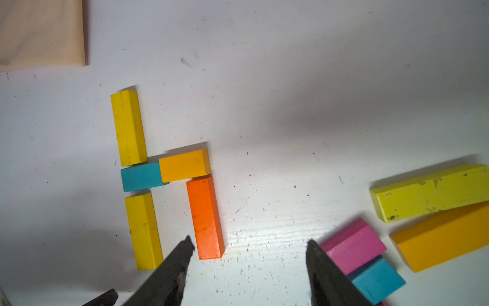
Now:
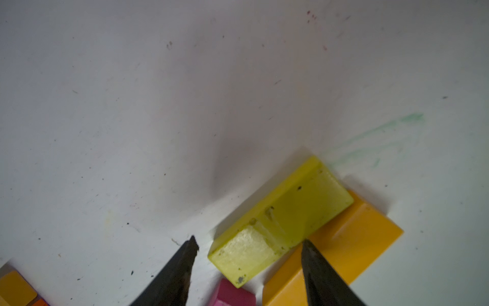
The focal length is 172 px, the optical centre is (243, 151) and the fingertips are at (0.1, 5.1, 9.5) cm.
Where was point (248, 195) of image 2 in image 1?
[411, 169]
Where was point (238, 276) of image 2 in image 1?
[391, 214]
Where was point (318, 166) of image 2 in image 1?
[484, 167]
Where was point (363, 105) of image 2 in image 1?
out of view
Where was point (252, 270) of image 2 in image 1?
[404, 214]
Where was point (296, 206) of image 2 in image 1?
[457, 185]
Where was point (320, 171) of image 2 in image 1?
[484, 170]
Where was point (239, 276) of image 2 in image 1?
[392, 215]
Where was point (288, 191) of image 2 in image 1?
[456, 174]
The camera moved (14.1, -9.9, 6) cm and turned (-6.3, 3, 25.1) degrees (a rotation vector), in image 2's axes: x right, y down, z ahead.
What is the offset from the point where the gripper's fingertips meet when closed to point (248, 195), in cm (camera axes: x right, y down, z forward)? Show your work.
Same point in image 1: (411, 169)
Lens distortion: small
With the camera's turn undone = (411, 169) rotated by (6.3, -3, -25.1) degrees = (385, 81)
Shift in x = 385 - 248 = 137 px
Pixels from centre = 385 - 243 = 142 px
Depth = (focal length · move right - pixels from centre · move ahead) / shift = (172 · 14.1 - 142 · 6) / 137 = (2425.2 - 852) / 137 = 1573.2 / 137 = 11.5 cm
Right of the camera ≈ 0.4 cm
Down from the camera ≈ 2.7 cm
From the fingertips = (right, down, depth) - fingertips = (0.4, 2.7, 11.5) - (0.1, 5.1, 9.5) = (0.3, -2.4, 2.0) cm
Between the fingers? no
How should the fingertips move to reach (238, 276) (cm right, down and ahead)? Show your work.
Same point in image 1: (391, 214)
Lens distortion: small
With the camera's turn undone = (391, 214) rotated by (6.3, -3, -25.1) degrees = (382, 130)
Shift in y = 130 - 276 = -146 px
Pixels from centre = 130 - 151 = -21 px
Depth = (focal length · move down - pixels from centre · move ahead) / shift = (172 · (-9.9) - (-21) · 6) / (-146) = (-1702.8 - (-126)) / (-146) = -1576.8 / (-146) = 10.8 cm
Right of the camera ≈ -0.3 cm
Down from the camera ≈ 7.3 cm
From the fingertips = (right, down, depth) - fingertips = (-0.3, 7.3, 10.8) - (0.1, 5.1, 9.5) = (-0.4, 2.2, 1.3) cm
Between the fingers? no
